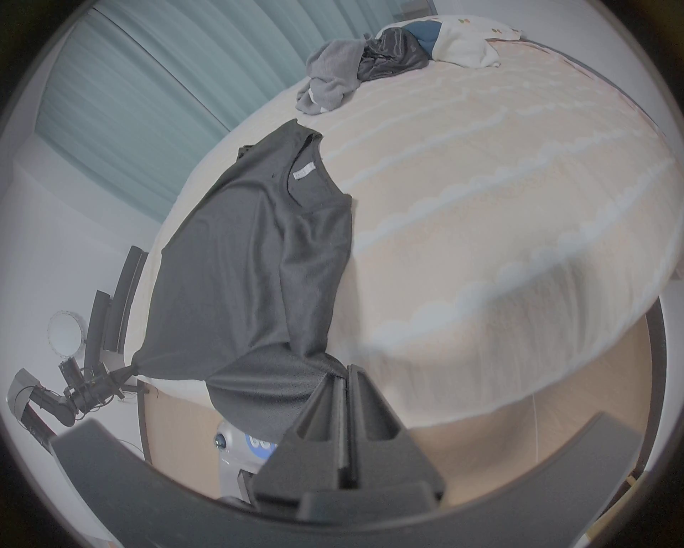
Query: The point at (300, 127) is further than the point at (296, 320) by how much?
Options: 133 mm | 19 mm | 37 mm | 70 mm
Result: 133 mm
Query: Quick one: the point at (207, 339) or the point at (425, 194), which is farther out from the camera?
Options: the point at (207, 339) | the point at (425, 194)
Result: the point at (207, 339)
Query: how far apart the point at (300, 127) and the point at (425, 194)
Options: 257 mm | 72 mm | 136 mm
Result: 257 mm
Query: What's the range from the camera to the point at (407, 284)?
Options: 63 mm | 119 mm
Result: 119 mm
